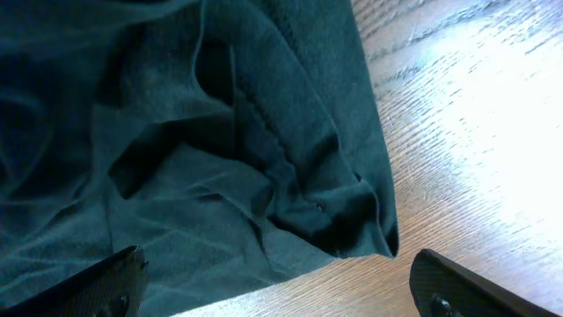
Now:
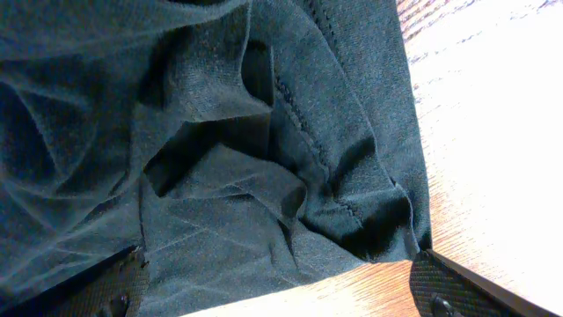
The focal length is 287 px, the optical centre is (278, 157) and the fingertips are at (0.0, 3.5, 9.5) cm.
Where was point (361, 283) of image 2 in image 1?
[336, 279]
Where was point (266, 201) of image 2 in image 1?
[236, 200]
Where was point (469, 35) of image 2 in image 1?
[423, 34]
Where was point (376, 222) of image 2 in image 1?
[344, 218]
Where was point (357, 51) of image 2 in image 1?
[316, 50]
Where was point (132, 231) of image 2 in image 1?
[100, 235]
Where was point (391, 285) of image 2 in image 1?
[365, 280]
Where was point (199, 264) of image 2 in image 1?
[171, 267]
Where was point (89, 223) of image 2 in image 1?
[52, 229]
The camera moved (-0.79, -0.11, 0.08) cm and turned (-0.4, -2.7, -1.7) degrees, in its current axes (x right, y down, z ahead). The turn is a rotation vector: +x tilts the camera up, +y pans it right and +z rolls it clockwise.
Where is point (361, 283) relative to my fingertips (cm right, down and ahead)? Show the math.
In image 1: (336, 279)
Lens distortion: small
With the camera's turn undone = (336, 279) rotated by (0.4, 2.7, 1.7) degrees = (346, 280)
Shift in x = 346 − 361 = -15 px
Pixels from centre = 346 − 278 = 68 px
Depth = (focal length × move right − pixels from centre × move ahead) ÷ shift = (287 × (-0.79) − 68 × 0.08) ÷ (-15) = (-226.73 − 5.44) ÷ (-15) = -232.17 ÷ (-15) = 15.5 cm
Right of the camera = (x − centre x) × depth ÷ focal length = (361 − 278) × 15.5 ÷ 287 = 4.5 cm
Down from the camera = (y − centre y) × depth ÷ focal length = (283 − 157) × 15.5 ÷ 287 = 6.8 cm
From the fingertips = (right, down, depth) − fingertips = (4.5, 6.8, 15.5) − (0.0, 3.5, 9.5) = (4.5, 3.3, 6.0) cm
Is that point where the fingertips would close? no
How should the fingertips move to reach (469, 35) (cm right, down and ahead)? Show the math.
In image 1: (423, 34)
Lens distortion: small
With the camera's turn undone = (423, 34) rotated by (0.4, 2.7, 1.7) degrees = (445, 33)
Shift in x = 445 − 469 = -24 px
Pixels from centre = 445 − 278 = 167 px
Depth = (focal length × move right − pixels from centre × move ahead) ÷ shift = (287 × (-0.79) − 167 × 0.08) ÷ (-24) = (-226.73 − 13.36) ÷ (-24) = -240.09 ÷ (-24) = 10.0 cm
Right of the camera = (x − centre x) × depth ÷ focal length = (469 − 278) × 10.0 ÷ 287 = 6.7 cm
Down from the camera = (y − centre y) × depth ÷ focal length = (35 − 157) × 10.0 ÷ 287 = -4.3 cm
From the fingertips = (right, down, depth) − fingertips = (6.7, -4.3, 10.0) − (0.0, 3.5, 9.5) = (6.7, -7.8, 0.5) cm
Is that point where the fingertips would close? no
